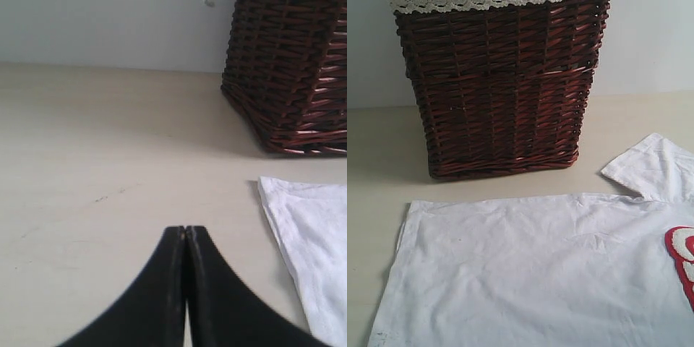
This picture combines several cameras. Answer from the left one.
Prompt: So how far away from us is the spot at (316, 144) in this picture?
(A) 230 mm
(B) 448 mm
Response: B

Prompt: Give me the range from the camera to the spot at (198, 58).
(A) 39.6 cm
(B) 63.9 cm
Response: B

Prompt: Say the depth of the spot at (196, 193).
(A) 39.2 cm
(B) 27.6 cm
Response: A

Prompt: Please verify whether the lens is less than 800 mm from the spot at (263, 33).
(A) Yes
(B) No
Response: A

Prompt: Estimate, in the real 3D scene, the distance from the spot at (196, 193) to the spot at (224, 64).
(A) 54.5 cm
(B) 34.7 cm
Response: B

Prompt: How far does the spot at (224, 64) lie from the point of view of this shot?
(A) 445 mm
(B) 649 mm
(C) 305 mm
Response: B

